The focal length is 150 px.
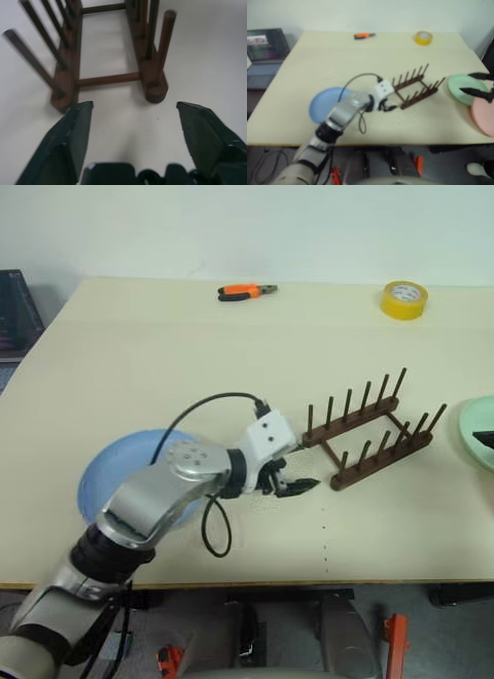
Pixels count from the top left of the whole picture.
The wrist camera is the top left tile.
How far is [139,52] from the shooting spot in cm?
18.2

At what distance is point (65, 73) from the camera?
0.561ft

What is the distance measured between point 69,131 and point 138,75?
0.394ft

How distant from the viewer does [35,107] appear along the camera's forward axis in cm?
16.8

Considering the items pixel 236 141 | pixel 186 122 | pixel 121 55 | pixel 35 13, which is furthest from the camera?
pixel 121 55

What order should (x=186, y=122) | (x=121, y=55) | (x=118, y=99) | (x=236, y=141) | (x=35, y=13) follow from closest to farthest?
(x=236, y=141)
(x=186, y=122)
(x=35, y=13)
(x=118, y=99)
(x=121, y=55)

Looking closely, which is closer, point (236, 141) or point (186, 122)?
point (236, 141)

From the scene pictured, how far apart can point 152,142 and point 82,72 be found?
121 mm

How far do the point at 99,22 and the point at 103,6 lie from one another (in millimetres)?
33

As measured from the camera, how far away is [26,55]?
4.26 inches

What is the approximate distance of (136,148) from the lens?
0.138 meters

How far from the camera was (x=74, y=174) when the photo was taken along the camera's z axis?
0.069 metres

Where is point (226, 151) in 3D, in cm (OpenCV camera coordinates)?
(4.2, 2.4, 6.2)

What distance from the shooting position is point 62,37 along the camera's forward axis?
17.9cm

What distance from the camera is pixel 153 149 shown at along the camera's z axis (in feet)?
0.450

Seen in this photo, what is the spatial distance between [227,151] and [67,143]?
0.215 ft

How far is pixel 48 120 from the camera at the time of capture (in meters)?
0.160

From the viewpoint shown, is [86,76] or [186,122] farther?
[86,76]

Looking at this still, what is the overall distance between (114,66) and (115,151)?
4.14 inches

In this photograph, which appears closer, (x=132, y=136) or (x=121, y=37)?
(x=132, y=136)

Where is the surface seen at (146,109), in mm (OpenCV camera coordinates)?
(24, 16, 160)

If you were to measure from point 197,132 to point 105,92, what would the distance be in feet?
0.373

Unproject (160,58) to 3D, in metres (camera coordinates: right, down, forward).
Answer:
(0.031, -0.031, 0.132)
